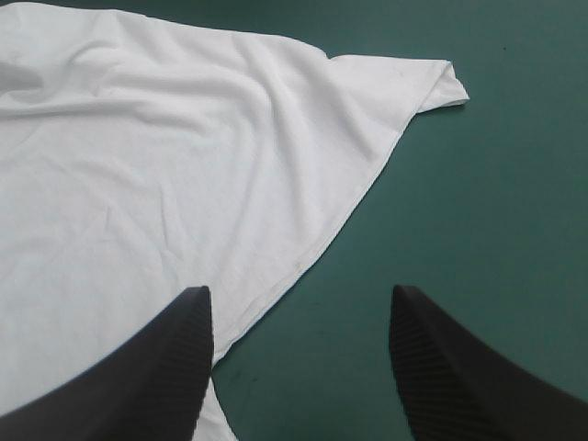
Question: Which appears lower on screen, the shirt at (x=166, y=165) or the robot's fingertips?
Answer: the robot's fingertips

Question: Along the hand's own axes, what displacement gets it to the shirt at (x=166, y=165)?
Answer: left by 11.7 cm, then down by 4.4 cm, then forward by 29.1 cm

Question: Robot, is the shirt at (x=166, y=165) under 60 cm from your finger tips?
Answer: yes

